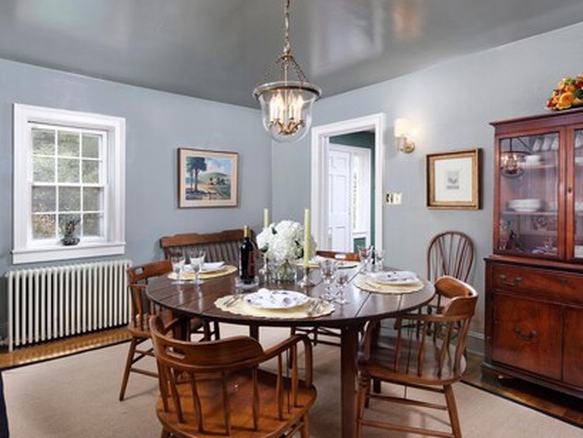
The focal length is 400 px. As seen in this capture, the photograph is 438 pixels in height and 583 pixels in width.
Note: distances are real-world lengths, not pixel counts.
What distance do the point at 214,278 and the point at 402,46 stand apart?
7.75 ft

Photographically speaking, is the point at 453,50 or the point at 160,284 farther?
the point at 453,50

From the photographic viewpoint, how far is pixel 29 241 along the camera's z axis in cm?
352

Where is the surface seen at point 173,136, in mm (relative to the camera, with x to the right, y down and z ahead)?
(-1372, -955, 4435)

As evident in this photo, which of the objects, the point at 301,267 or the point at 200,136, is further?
the point at 200,136

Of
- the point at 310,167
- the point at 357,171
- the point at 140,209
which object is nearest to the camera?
the point at 140,209

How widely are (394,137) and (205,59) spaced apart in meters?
2.04

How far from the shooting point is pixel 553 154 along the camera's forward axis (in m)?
2.82

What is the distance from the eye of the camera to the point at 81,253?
377 cm

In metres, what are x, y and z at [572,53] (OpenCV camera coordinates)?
(1.99, -1.19, 2.95)

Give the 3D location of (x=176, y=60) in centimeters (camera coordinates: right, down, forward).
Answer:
(-103, -140, 338)

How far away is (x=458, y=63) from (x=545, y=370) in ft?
8.23

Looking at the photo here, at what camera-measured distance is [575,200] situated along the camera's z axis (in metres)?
2.72

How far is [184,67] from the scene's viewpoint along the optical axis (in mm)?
3564

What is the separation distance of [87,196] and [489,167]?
383 centimetres

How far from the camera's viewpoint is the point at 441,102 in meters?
3.74

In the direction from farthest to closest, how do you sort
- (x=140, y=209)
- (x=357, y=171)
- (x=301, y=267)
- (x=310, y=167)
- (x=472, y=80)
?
(x=357, y=171), (x=310, y=167), (x=140, y=209), (x=472, y=80), (x=301, y=267)

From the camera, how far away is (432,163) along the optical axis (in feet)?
12.5

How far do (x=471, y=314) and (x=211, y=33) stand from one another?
8.16ft

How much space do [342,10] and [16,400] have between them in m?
3.30

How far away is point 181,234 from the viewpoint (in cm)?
452

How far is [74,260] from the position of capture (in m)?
3.76

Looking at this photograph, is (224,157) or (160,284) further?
(224,157)
